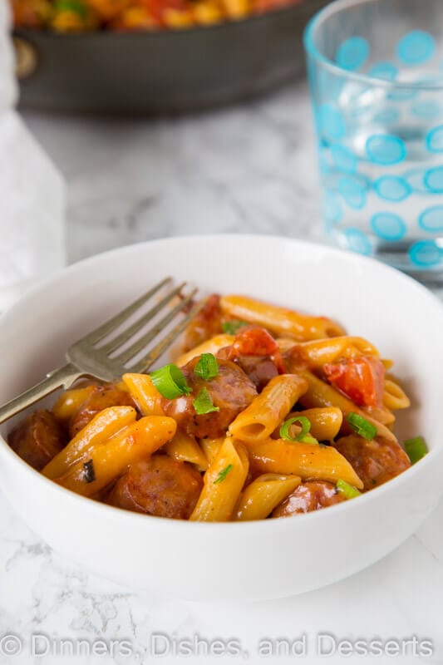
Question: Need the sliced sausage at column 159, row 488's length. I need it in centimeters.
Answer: about 2.9 centimetres

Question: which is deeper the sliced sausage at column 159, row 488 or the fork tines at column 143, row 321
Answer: the fork tines

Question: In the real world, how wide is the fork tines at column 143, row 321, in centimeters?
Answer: about 2.2 centimetres

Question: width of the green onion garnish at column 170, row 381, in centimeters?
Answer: about 1.1 centimetres

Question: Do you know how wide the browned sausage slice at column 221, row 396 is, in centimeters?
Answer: about 2.8 centimetres

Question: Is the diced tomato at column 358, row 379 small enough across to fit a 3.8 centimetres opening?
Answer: yes

